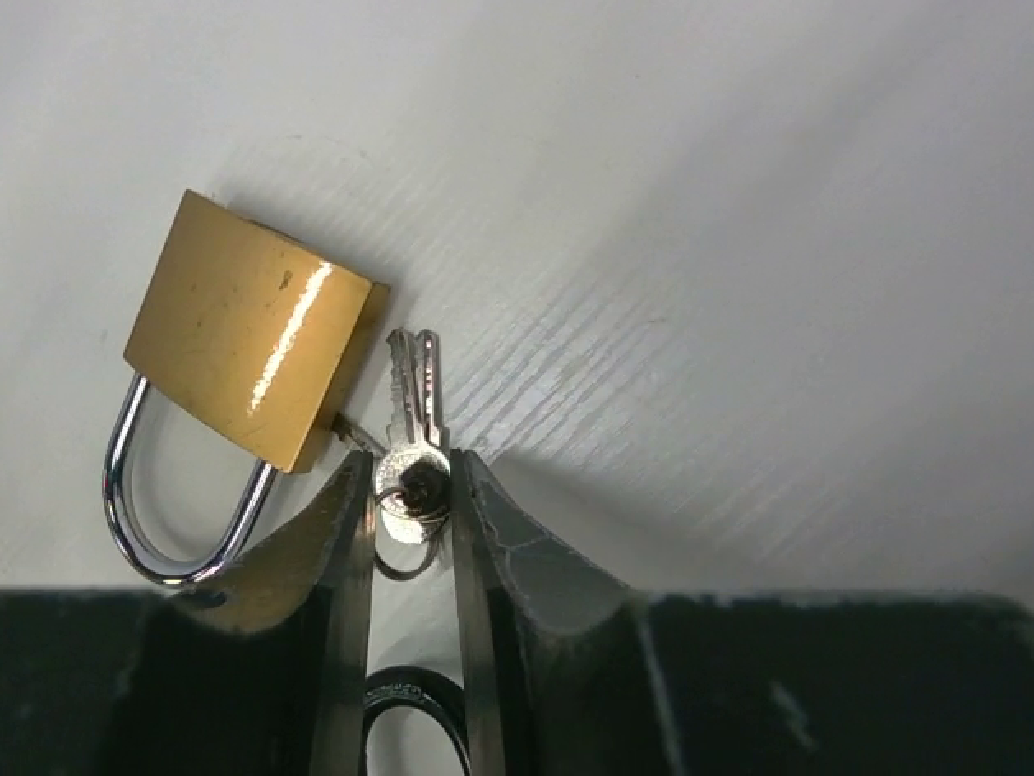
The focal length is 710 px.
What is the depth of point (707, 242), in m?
0.139
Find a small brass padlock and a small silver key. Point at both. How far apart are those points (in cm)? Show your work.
Small brass padlock: at (257, 319), depth: about 16.9 cm
Small silver key: at (416, 431), depth: about 16.4 cm
Gap in the image plane: about 4.6 cm
Depth gap = 16.9 - 16.4 = 0.5 cm
Straight-line distance = sqrt(gap in the image plane^2 + depth gap^2) = sqrt(4.6^2 + 0.5^2) = 4.6 cm
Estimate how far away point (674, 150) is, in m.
0.144
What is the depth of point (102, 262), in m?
0.222
